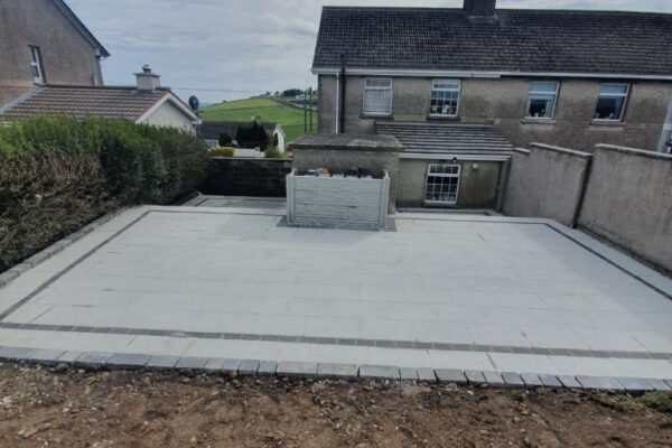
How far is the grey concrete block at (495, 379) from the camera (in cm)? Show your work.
Edges: (482, 371), (505, 384)
True span ≈ 26.9 cm
Apparent span = √((505 - 482)² + (384 - 371)²) = 26 px
Focal length ≈ 350 px
Distance = focal length · true span / apparent span = 350 · 26.9 / 26 = 362.1 cm
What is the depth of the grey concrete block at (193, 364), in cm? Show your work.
Edges: (177, 362), (205, 364)
True span ≈ 30.5 cm
Apparent span = √((205 - 177)² + (364 - 362)²) = 28 px
Distance = focal length · true span / apparent span = 350 · 30.5 / 28 = 381.2 cm
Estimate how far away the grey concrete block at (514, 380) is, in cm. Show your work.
Edges: (502, 378), (523, 380)
True span ≈ 21.6 cm
Apparent span = √((523 - 502)² + (380 - 378)²) = 21 px
Distance = focal length · true span / apparent span = 350 · 21.6 / 21 = 360.0 cm
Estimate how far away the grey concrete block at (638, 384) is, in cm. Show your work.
Edges: (619, 383), (653, 383)
True span ≈ 36.3 cm
Apparent span = 653 - 619 = 34 px
Distance = focal length · true span / apparent span = 350 · 36.3 / 34 = 373.7 cm
